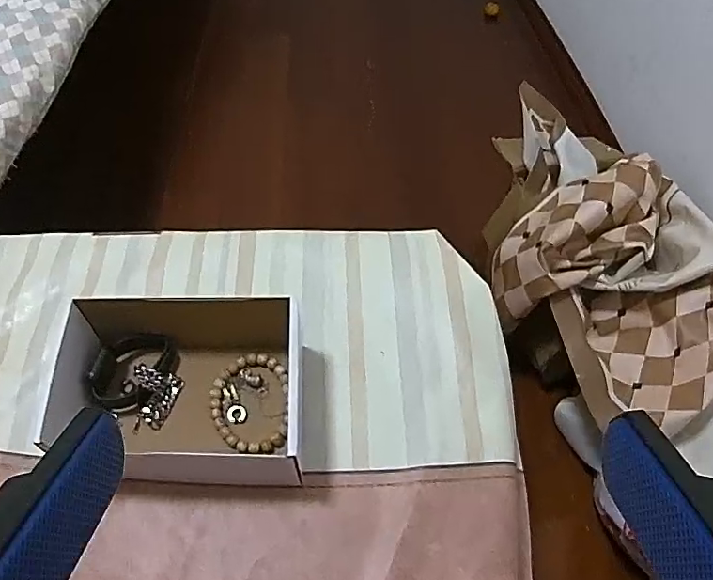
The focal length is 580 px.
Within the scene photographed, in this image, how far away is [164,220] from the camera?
1.113 m

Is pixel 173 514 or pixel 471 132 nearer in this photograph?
pixel 173 514

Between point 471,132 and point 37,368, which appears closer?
point 37,368

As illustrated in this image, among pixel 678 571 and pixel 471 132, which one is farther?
pixel 471 132

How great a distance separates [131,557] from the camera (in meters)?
0.363

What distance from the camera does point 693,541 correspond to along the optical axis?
0.074 m

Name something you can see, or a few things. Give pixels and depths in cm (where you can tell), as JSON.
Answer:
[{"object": "striped cloth", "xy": [395, 344], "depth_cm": 46.6}, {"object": "wooden bead bracelet", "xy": [251, 405]}, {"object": "silver chain", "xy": [161, 387]}]

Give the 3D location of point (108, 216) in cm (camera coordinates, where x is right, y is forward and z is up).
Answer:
(-51.3, 111.4, 14.5)

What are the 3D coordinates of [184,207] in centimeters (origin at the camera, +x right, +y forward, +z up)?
(-35.1, 113.6, 16.5)

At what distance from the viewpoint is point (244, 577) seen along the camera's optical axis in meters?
0.361

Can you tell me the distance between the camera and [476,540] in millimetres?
378

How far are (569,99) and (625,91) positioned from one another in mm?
267

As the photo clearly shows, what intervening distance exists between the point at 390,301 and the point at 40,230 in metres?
0.926

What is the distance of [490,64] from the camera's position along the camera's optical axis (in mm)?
1449

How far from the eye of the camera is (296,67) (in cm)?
142.2

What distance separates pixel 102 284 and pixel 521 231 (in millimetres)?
592

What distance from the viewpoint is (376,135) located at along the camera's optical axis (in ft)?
4.172

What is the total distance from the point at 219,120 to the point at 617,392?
1.037m
